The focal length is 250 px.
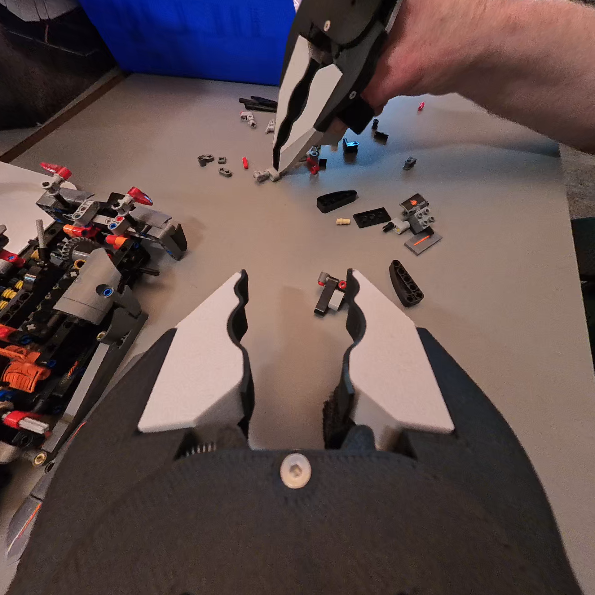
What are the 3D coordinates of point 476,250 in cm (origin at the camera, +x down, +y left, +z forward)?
(-4.2, -15.9, 22.1)

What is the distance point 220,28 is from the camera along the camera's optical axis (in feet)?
1.009

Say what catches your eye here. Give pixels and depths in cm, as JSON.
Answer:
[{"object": "blue bin", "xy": [193, 35], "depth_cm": 32.0}]

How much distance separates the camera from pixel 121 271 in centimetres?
19.2

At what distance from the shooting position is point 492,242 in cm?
22.5

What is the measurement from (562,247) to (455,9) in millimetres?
208

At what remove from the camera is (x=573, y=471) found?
147 millimetres

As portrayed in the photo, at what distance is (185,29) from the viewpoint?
31.7cm

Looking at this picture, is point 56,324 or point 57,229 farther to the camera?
point 57,229

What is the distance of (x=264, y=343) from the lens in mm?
184

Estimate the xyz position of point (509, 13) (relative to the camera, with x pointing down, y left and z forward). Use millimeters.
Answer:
(-205, -154, 181)

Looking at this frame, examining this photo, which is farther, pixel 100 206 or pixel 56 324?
pixel 100 206

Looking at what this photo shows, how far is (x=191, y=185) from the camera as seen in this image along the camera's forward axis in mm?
264

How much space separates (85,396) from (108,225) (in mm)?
135

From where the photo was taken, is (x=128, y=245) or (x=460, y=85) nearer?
(x=128, y=245)

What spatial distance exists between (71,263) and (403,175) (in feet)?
1.037

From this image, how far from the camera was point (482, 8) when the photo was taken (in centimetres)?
18.1

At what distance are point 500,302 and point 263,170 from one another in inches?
10.07
